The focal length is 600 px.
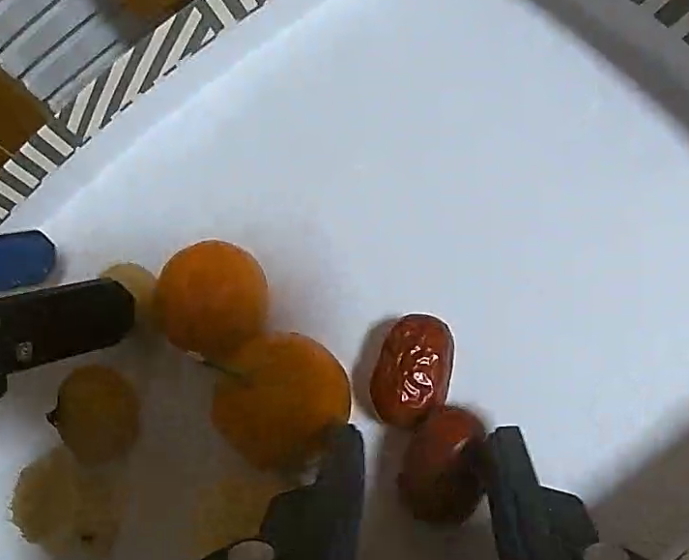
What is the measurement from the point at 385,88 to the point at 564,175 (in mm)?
70

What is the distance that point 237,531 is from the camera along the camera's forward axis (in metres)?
0.13

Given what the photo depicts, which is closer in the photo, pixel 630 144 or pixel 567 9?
pixel 630 144

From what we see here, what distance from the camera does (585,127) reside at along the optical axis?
0.527ft

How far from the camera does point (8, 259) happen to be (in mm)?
182

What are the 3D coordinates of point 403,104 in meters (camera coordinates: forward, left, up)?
(0.188, -0.018, 0.057)

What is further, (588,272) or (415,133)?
(415,133)

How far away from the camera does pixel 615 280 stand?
0.14 metres

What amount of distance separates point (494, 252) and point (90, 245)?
15.5 cm

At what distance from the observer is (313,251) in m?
0.18

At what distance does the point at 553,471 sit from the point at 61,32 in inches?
25.24

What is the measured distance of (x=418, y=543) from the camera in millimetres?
135

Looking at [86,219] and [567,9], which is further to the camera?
[86,219]

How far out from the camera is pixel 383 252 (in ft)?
0.56

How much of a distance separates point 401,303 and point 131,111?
0.14m

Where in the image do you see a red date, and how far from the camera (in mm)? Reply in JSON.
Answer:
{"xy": [442, 466], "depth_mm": 126}

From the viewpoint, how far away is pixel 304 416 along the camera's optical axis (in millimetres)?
133

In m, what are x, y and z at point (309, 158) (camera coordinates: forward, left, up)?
(0.194, 0.012, 0.040)
